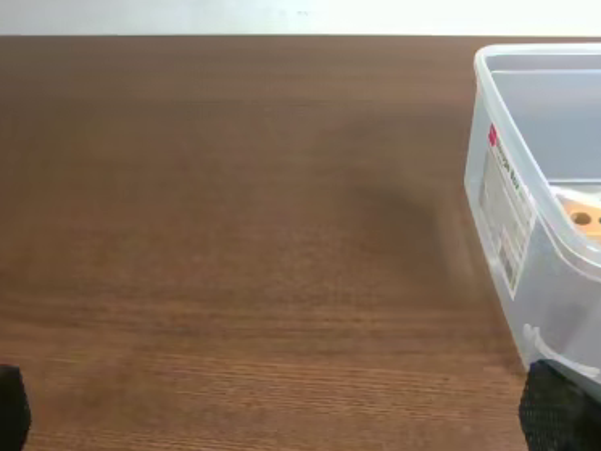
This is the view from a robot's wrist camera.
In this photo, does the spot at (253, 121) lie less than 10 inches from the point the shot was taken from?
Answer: No.
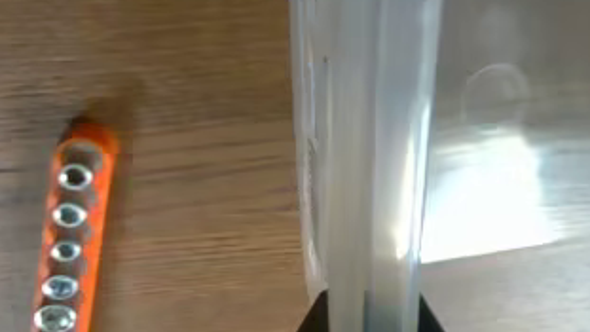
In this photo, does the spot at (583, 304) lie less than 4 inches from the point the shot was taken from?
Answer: No.
